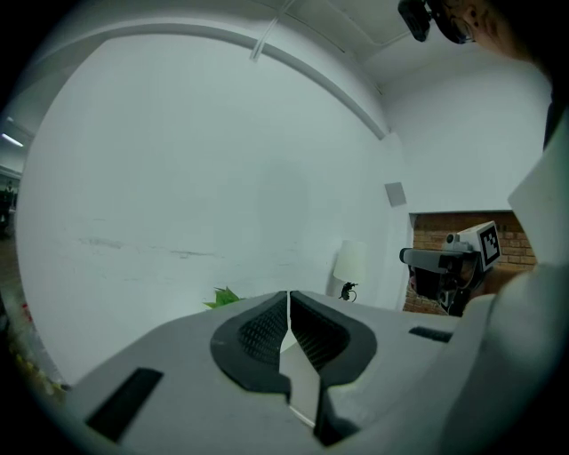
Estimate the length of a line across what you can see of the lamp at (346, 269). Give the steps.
Real size ≈ 13.3 cm
Edge pixels: (334, 269), (365, 271)
Size in pixels = sqrt((365 - 334)^2 + (271 - 269)^2) = 31 px
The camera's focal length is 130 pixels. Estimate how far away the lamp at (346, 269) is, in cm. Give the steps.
Depth = focal length * real size / size in pixels = 130 * 13.3 / 31 = 55.8 cm
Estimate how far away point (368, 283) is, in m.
0.869
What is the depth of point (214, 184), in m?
0.392
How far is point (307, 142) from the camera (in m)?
0.571
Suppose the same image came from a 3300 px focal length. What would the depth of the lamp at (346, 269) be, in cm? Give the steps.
Depth = focal length * real size / size in pixels = 3300 * 13.3 / 31 = 1415.8 cm
